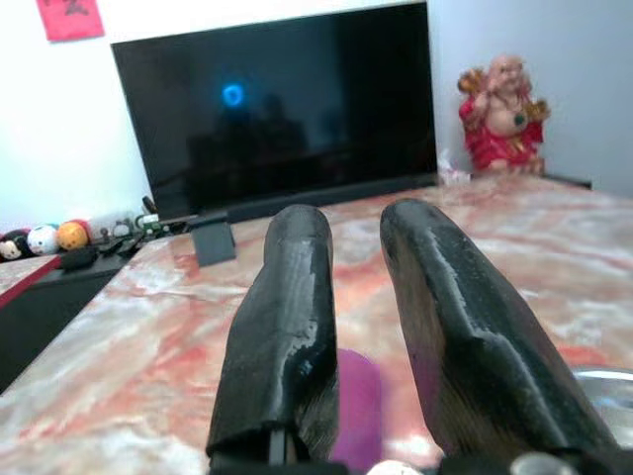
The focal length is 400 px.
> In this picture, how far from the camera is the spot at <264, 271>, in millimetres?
75 millimetres
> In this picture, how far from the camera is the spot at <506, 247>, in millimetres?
541 millimetres
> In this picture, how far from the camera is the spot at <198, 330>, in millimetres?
464 millimetres
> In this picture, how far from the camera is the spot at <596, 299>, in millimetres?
392 millimetres
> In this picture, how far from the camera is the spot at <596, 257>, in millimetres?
474 millimetres
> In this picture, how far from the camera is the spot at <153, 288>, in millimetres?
610 millimetres
